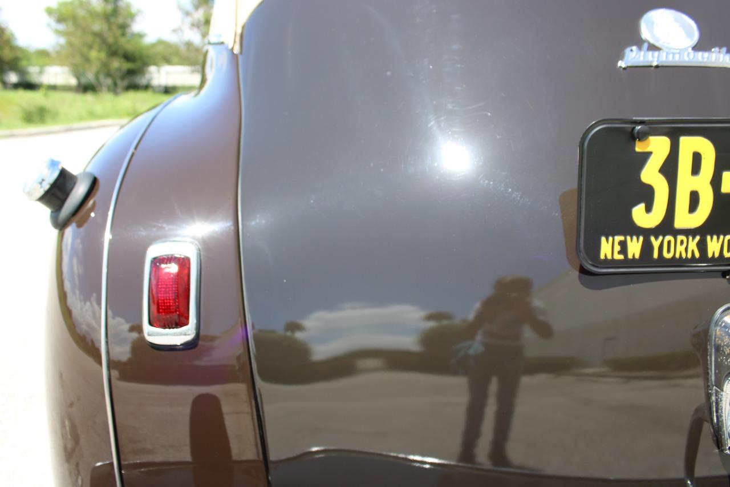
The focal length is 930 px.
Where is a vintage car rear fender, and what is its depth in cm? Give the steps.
Position in the image: (81, 323)
Opposite edges: (64, 484), (119, 130)
Size in pixels = sqrt((119 - 64)**2 + (484 - 130)**2) = 358 px
Physical size ~ 51.5 cm
Distance = focal length * physical size / size in pixels = 930 * 51.5 / 358 = 133.8 cm
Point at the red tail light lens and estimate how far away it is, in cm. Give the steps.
Position in the image: (169, 292)
Opposite edges: (169, 327), (171, 255)
Size in pixels = sqrt((171 - 169)**2 + (327 - 255)**2) = 72 px
Physical size ~ 9.9 cm
Distance = focal length * physical size / size in pixels = 930 * 9.9 / 72 = 127.9 cm
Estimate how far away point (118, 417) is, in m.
1.285
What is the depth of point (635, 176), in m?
1.266
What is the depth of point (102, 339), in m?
1.283
